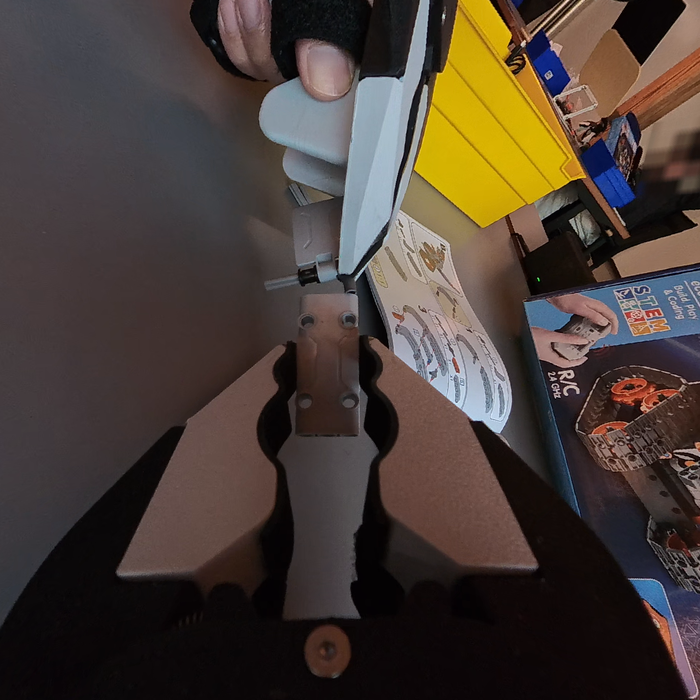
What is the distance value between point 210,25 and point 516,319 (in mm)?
343

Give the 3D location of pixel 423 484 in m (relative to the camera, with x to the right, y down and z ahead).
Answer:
(0.014, 0.027, 0.077)

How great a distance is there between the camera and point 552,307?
0.345 metres

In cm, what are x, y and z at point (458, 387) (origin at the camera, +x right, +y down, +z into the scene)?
(6.6, 2.4, 24.3)

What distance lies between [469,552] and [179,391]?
0.357ft

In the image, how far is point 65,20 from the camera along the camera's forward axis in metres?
0.174

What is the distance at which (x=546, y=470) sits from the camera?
12.15 inches

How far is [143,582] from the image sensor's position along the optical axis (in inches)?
2.30

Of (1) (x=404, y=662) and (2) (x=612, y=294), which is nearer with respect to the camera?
(1) (x=404, y=662)

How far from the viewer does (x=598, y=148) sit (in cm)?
201.0

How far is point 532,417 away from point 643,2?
2464mm

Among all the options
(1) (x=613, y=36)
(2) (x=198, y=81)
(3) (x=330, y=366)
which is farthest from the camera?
(1) (x=613, y=36)

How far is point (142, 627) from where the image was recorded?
0.052 m

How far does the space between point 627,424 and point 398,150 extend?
0.802 feet

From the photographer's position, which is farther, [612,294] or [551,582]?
[612,294]

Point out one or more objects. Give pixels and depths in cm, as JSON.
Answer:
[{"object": "short axle", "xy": [281, 282], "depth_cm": 16.5}, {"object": "grey table", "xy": [43, 264], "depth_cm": 12.4}, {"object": "toy box", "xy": [676, 467], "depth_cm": 25.0}]

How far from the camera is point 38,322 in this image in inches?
4.53

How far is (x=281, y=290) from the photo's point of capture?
194 mm
